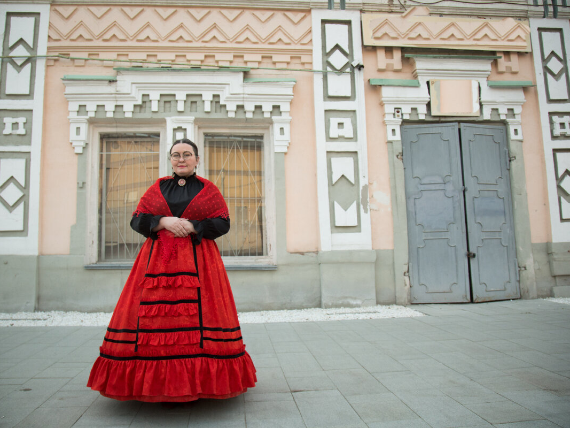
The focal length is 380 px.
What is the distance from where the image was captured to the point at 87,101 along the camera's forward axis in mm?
5123

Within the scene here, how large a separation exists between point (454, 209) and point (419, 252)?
31.9 inches

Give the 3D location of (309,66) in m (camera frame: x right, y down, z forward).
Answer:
(0.36, -2.13, 5.51)

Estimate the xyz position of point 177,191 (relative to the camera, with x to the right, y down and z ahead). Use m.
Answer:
(-0.69, -0.14, 2.44)

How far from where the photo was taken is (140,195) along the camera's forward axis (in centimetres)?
540

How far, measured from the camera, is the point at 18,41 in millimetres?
5183

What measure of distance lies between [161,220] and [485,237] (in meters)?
4.89

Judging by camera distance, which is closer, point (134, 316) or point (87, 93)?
point (134, 316)

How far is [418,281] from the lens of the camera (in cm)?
539

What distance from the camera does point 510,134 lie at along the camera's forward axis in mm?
5685

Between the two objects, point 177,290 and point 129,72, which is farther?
point 129,72

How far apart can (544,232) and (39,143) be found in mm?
7234

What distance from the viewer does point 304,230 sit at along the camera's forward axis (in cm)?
529

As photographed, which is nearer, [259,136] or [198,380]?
[198,380]

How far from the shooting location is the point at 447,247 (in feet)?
17.9

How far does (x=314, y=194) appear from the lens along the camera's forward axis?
17.5 feet

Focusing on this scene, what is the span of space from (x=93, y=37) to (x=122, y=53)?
1.47 feet

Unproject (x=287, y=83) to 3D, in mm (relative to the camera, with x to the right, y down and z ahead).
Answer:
(38, -1819, 5313)

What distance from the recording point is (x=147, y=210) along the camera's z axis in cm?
239

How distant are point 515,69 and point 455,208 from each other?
2362mm

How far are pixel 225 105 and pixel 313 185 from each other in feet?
5.48
